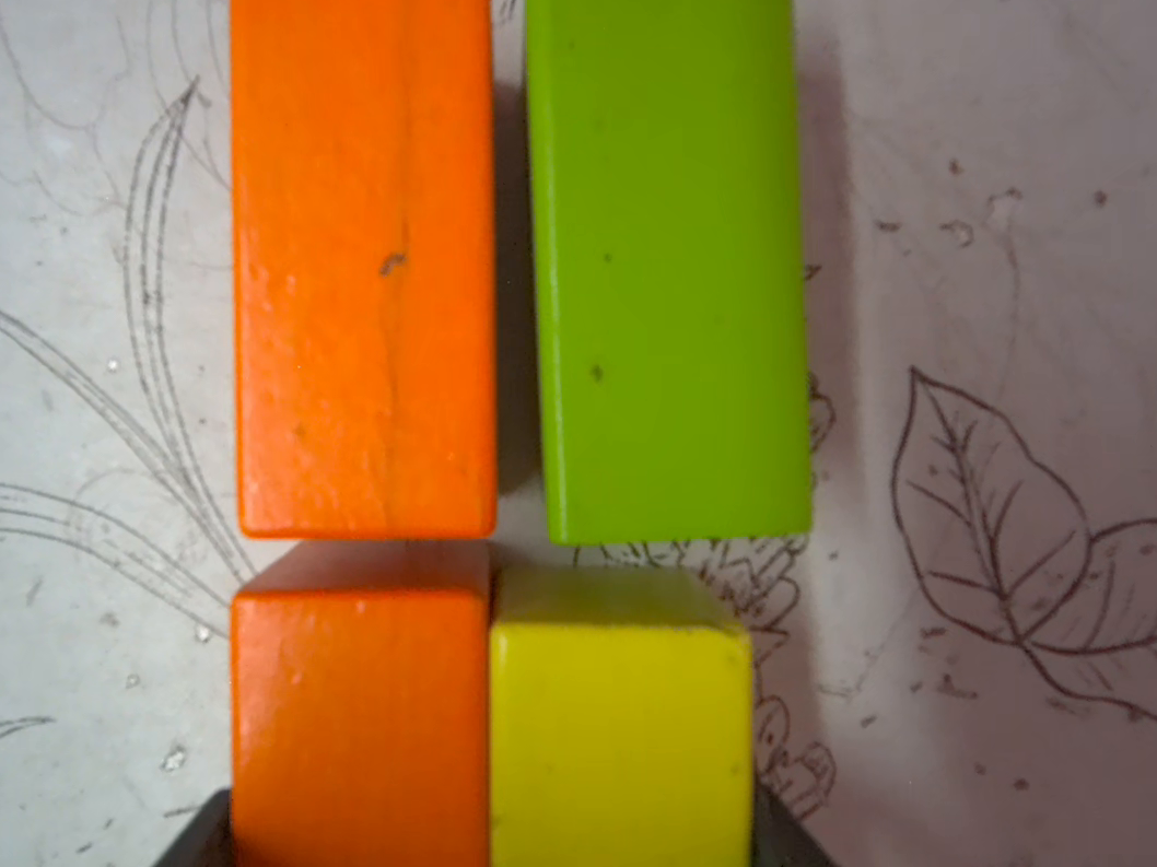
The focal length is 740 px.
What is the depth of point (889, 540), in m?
0.112
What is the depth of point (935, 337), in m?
0.111
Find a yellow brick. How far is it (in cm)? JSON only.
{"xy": [620, 651], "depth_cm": 8.3}
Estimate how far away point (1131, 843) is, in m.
0.112
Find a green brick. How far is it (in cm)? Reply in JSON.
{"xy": [664, 90], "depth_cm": 8.1}
